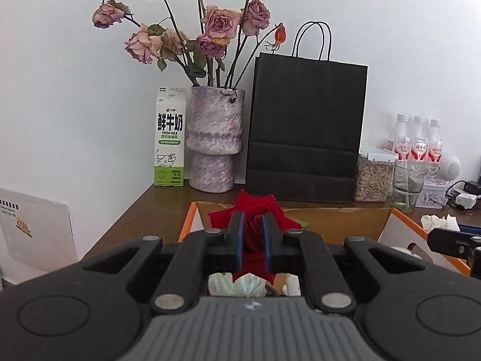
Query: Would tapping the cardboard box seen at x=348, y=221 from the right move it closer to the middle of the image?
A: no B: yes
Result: B
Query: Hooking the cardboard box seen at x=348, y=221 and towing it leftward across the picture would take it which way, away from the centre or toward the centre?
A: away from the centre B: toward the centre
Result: B
